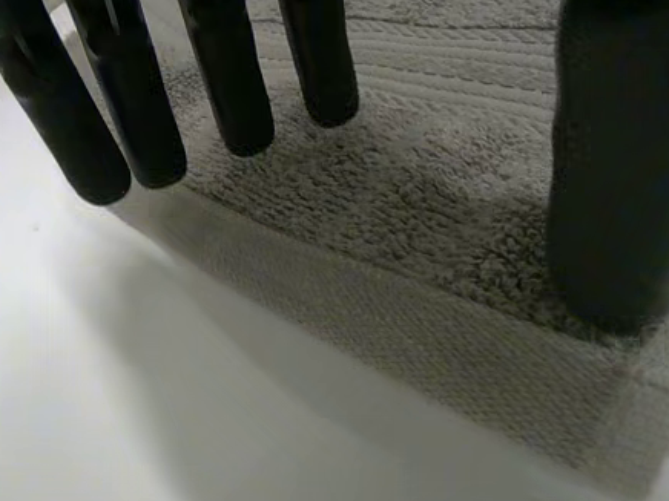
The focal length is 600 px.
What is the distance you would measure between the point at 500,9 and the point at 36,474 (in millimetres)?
178

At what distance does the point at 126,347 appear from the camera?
0.155 metres

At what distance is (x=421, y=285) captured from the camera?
126 millimetres

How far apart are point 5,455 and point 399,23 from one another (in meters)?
0.171

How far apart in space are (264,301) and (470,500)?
6.4 centimetres

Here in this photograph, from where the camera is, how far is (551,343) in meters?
0.109

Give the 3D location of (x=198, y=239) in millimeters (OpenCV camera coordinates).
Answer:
(-38, -3, 164)

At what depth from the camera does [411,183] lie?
147 millimetres

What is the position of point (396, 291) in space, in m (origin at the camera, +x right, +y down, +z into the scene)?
(0.013, 0.009, 0.127)

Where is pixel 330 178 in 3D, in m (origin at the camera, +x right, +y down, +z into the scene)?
(-0.001, -0.019, 0.158)

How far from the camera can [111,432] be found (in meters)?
0.138

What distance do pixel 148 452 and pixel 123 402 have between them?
0.018 metres

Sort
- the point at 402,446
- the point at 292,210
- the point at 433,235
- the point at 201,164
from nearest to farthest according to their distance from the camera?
the point at 402,446, the point at 433,235, the point at 292,210, the point at 201,164

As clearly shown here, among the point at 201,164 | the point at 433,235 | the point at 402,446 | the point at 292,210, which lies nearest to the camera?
the point at 402,446

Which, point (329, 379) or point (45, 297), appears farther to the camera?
point (45, 297)

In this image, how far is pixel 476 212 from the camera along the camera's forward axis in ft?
0.441

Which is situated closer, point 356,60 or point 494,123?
point 494,123

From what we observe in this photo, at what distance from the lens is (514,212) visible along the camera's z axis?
131 millimetres

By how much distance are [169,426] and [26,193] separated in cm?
15.8

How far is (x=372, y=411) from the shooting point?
0.372 ft

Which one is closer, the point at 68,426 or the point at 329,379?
the point at 329,379

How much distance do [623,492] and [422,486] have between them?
0.098ft

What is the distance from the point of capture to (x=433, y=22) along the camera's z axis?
188 millimetres
